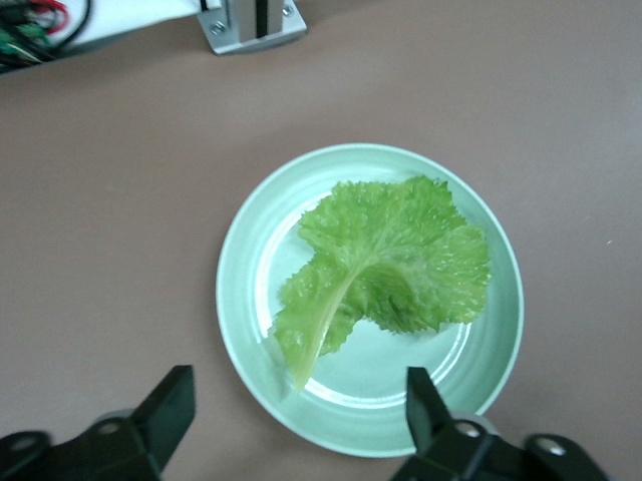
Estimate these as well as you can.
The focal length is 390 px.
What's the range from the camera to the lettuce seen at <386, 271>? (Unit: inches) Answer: 9.5 in
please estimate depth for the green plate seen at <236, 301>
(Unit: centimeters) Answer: 23.6 cm
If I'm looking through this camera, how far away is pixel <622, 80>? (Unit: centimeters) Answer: 35.7 cm
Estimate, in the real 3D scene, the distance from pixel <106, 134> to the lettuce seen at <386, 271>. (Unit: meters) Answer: 0.218 m
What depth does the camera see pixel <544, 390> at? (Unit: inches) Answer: 10.5 in
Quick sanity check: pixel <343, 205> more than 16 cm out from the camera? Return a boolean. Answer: True
